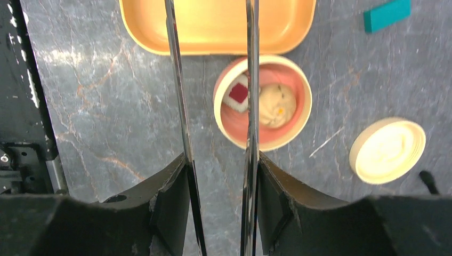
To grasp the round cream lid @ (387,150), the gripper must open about 11.8 centimeters.
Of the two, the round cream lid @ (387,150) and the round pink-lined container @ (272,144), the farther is the round cream lid.
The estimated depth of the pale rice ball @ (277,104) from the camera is 28.2 centimeters.
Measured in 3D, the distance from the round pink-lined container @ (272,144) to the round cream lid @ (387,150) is 22.5 centimeters.
